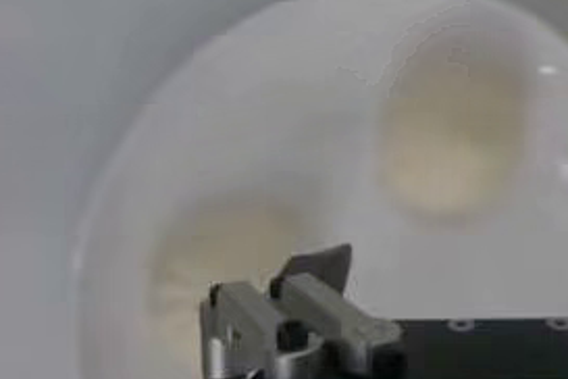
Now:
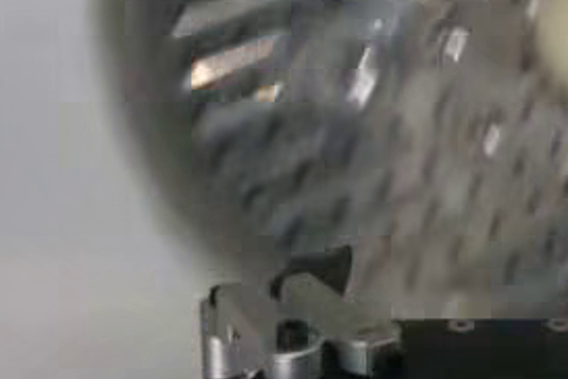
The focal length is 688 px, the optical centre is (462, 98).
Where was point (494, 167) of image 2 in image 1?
out of view
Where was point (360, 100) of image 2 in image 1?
out of view
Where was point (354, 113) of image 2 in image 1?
out of view
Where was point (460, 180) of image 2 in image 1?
out of view
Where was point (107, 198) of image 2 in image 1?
out of view
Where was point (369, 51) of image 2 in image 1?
out of view
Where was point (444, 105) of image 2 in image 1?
out of view
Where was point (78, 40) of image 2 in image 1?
out of view
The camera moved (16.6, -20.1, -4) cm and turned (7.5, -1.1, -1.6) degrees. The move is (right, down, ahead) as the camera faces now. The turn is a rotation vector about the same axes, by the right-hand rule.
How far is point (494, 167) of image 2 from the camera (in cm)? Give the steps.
In image 1: out of view, so can't triangulate
Depth ~ 35.9 cm
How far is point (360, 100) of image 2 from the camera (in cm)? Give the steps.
In image 1: out of view, so can't triangulate
Depth ~ 33.5 cm
